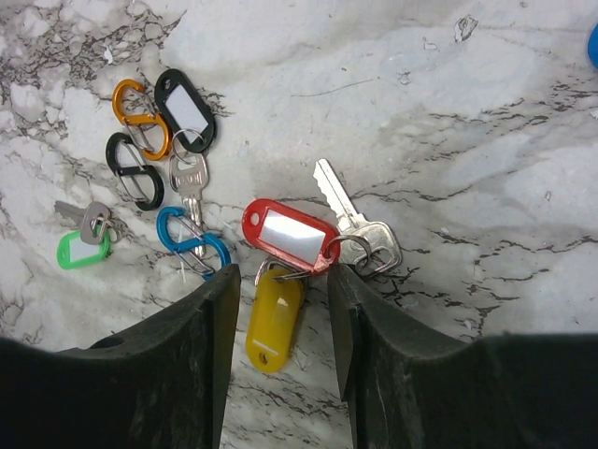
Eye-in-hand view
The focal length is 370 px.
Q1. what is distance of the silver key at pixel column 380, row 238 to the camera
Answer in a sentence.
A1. Measured from the camera, the silver key at pixel column 380, row 238 is 14.5cm away.

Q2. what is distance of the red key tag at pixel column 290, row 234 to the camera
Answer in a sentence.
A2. Measured from the camera, the red key tag at pixel column 290, row 234 is 15.5cm away.

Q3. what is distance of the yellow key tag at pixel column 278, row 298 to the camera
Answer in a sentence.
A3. Measured from the camera, the yellow key tag at pixel column 278, row 298 is 15.8cm away.

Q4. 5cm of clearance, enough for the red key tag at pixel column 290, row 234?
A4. yes

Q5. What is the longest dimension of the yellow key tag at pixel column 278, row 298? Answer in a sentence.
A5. A ruler laid along the yellow key tag at pixel column 278, row 298 would read about 4.7cm.

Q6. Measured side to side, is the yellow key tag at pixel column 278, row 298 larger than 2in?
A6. no

